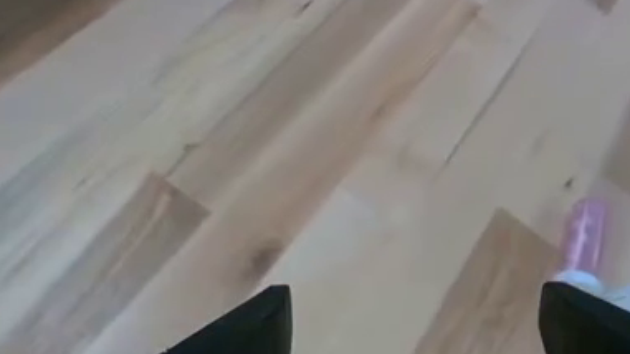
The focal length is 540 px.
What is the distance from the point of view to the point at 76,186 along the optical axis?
0.953 ft

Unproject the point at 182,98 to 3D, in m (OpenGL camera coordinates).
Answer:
(-0.076, 0.045, -0.326)

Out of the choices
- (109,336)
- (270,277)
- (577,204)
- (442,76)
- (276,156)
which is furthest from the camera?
(442,76)

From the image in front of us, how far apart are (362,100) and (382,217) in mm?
82

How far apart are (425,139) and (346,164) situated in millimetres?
58

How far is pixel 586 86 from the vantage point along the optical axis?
0.393 metres

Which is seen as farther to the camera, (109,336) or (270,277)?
(270,277)

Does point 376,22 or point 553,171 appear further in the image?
point 376,22

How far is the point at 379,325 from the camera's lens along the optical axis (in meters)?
0.283

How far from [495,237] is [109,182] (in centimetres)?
22.3

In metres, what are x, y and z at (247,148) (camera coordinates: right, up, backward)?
(-0.039, 0.016, -0.319)

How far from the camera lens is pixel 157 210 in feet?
0.957

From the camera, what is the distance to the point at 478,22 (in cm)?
40.2

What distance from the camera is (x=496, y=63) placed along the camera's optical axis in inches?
15.21

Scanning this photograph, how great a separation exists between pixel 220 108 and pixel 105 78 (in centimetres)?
6.6

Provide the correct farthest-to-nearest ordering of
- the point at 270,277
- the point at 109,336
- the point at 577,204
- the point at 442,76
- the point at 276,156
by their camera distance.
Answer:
1. the point at 442,76
2. the point at 577,204
3. the point at 276,156
4. the point at 270,277
5. the point at 109,336

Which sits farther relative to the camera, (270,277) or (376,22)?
(376,22)

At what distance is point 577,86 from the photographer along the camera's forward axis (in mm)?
391

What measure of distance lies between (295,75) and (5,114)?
0.161 meters

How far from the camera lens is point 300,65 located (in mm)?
353

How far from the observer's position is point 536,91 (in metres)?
0.381

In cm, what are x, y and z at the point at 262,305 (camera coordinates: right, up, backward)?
(-0.9, -2.3, -9.5)

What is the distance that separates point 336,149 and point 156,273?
0.126 m
